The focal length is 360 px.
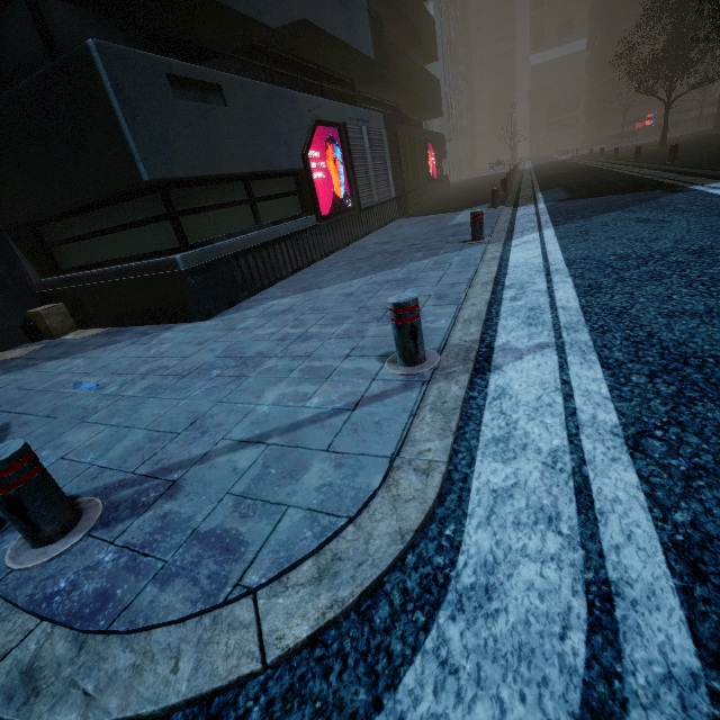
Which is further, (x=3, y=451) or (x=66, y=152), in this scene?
(x=66, y=152)

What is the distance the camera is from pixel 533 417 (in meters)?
2.13

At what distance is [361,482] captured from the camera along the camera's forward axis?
1875 mm

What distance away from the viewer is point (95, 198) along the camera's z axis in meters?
5.43

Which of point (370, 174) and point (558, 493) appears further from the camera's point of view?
point (370, 174)

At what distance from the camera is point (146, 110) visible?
477 cm

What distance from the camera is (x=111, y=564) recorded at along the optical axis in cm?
172

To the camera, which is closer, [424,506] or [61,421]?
[424,506]

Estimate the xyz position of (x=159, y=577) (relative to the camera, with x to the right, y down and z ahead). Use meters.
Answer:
(-0.89, 0.97, 1.60)

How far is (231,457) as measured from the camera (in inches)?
90.3

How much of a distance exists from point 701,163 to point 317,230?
1173cm

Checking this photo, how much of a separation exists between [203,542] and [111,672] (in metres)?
0.51

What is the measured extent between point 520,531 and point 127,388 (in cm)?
379

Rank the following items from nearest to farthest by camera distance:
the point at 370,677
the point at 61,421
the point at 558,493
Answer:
the point at 370,677, the point at 558,493, the point at 61,421

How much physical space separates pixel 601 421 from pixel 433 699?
1.59 meters

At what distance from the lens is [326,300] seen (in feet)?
17.2

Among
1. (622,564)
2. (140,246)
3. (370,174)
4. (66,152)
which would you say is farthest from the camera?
(370,174)

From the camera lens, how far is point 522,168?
3503 cm

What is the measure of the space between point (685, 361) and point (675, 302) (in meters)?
1.12

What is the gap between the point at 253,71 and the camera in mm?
8602

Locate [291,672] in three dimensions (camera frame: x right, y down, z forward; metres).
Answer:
(-0.23, 1.08, 1.24)

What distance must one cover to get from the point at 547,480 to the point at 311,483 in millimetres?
1180

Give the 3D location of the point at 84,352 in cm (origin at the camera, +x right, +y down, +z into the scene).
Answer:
(-407, -11, 533)
